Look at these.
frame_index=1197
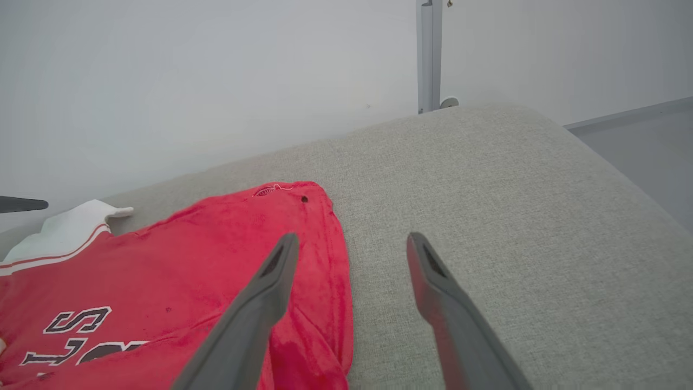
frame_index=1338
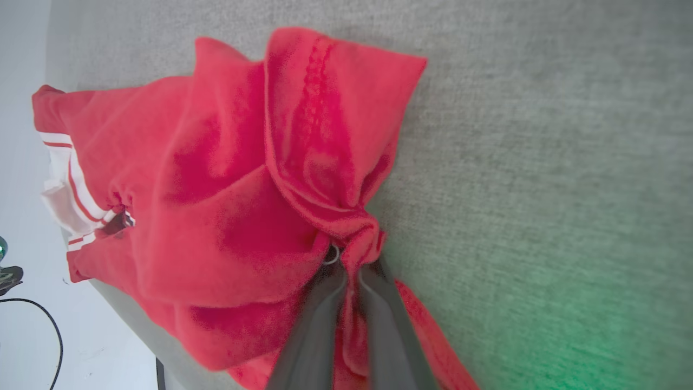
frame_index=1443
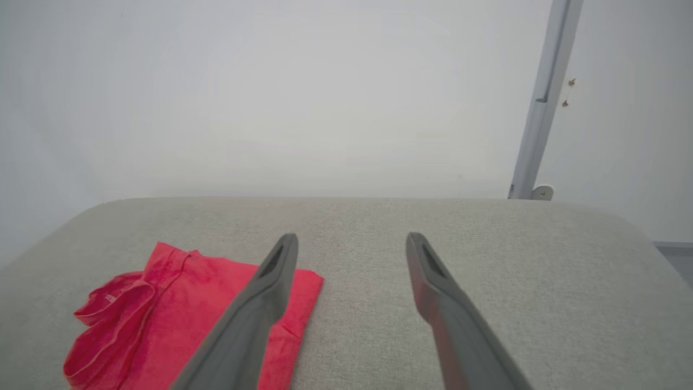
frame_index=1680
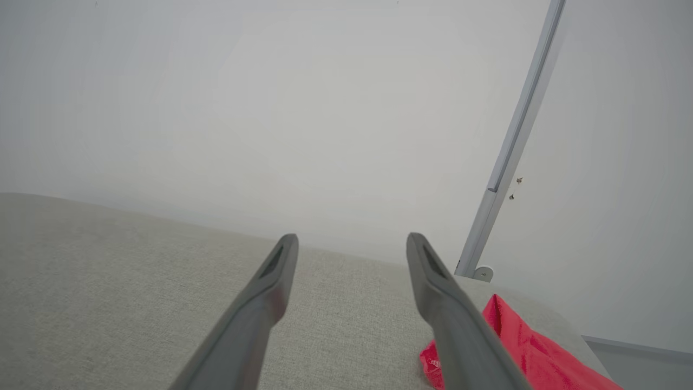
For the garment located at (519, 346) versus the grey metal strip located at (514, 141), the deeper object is the grey metal strip.
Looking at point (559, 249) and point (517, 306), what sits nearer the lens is point (517, 306).
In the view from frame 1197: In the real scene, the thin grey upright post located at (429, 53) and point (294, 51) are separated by 25 centimetres, point to point.
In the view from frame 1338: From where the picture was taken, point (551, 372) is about 7 centimetres away.
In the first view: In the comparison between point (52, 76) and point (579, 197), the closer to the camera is point (579, 197).
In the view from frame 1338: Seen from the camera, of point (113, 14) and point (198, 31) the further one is point (113, 14).
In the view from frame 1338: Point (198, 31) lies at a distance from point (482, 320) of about 18 centimetres.
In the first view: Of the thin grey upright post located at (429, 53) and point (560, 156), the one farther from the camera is the thin grey upright post located at (429, 53).
